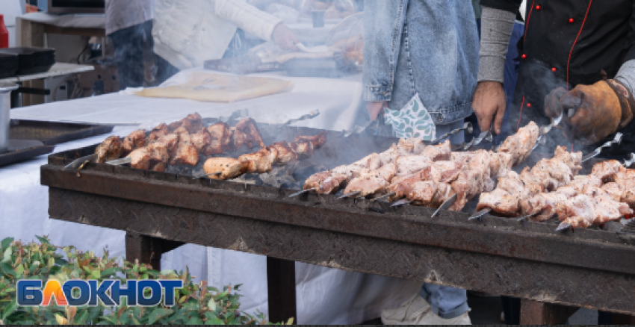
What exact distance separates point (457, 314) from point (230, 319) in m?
2.59

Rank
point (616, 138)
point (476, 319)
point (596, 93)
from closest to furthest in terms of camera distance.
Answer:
1. point (596, 93)
2. point (616, 138)
3. point (476, 319)

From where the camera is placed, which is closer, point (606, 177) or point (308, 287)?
point (606, 177)

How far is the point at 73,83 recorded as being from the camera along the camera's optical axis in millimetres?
10031

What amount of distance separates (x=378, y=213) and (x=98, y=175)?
1.22 meters

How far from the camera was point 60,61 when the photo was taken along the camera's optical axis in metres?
10.5

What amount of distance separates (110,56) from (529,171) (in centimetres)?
938

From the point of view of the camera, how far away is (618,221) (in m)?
1.86

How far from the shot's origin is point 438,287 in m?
3.66

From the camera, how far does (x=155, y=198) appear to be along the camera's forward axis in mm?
2203

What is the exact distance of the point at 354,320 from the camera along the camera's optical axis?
13.1 feet

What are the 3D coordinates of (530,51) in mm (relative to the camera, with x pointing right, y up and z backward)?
(1376, 725, -3475)

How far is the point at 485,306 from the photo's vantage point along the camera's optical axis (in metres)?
4.80

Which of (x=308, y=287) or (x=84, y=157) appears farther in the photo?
(x=308, y=287)

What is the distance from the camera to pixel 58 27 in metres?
9.18

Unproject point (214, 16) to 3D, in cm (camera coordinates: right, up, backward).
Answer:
(-123, 176, -642)

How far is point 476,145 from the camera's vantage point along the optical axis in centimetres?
297

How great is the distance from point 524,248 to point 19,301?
1447 mm

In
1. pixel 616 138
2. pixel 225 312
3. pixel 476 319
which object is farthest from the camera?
pixel 476 319

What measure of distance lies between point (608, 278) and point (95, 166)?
2.01 meters

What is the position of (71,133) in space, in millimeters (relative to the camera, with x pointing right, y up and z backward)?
(-1552, 191, -3396)

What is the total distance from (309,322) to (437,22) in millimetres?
2184

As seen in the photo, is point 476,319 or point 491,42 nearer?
point 491,42
